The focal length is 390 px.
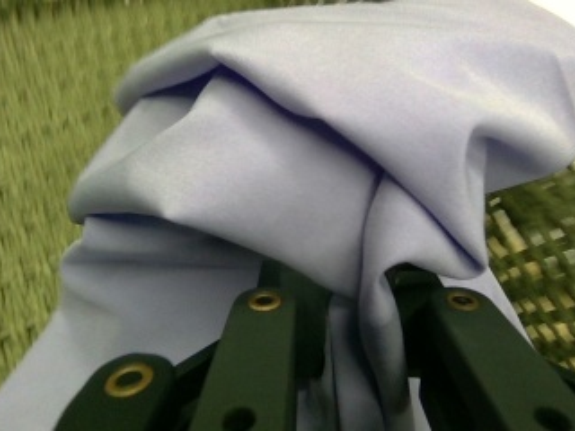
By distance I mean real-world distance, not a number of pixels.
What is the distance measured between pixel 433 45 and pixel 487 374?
65 millimetres

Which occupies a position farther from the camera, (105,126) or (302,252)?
(105,126)

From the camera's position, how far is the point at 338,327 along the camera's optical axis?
0.269ft

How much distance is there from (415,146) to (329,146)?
17mm

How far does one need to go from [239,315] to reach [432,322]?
0.035 m

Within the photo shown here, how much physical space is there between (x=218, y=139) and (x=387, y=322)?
0.050m

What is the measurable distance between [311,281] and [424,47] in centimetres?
5.5

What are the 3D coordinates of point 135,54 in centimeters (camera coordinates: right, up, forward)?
(-8.9, 9.5, 23.3)

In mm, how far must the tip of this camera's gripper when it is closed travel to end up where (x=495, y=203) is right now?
97

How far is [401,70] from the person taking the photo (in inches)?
3.10

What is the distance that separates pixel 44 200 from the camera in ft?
0.631

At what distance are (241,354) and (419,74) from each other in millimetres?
64

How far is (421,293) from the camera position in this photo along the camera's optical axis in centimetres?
7.9

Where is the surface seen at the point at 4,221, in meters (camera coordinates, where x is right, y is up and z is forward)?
(-0.131, -0.003, 0.185)

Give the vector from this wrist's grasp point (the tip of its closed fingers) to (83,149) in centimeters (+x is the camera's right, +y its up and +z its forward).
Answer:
(-12.0, 4.2, 9.3)

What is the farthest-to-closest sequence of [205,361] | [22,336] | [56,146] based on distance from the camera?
1. [56,146]
2. [22,336]
3. [205,361]

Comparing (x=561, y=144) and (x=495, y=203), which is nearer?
(x=561, y=144)

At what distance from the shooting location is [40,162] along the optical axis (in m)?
0.199

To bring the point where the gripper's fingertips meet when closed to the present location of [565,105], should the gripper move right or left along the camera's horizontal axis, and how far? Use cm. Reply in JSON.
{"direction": "right", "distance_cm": 4.8}

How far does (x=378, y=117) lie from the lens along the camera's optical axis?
0.247 feet

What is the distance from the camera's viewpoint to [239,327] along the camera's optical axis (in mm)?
65

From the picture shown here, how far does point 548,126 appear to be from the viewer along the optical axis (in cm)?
8.2

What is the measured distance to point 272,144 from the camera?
3.20 inches

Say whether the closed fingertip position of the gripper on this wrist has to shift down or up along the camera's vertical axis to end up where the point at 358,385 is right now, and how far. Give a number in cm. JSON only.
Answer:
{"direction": "down", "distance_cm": 2.6}

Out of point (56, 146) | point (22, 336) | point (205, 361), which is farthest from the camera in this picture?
point (56, 146)

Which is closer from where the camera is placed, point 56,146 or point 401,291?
point 401,291

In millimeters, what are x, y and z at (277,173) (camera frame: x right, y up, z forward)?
(-2, 9, 81)
